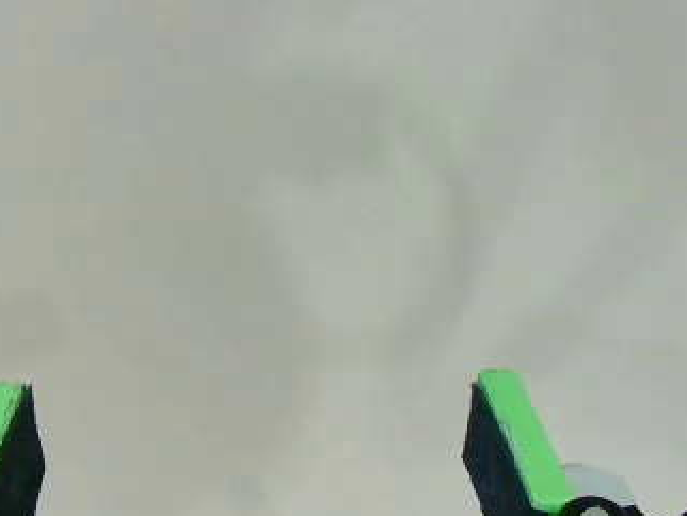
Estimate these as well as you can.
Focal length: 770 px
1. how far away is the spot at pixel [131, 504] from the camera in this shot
~263 mm
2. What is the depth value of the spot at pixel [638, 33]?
~264 mm
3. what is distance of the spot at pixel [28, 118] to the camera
~235 mm
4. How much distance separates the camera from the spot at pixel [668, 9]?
~264 mm
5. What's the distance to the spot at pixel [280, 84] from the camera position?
~246 mm
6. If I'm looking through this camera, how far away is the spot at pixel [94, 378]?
~253 mm
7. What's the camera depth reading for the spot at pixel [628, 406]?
~288 mm
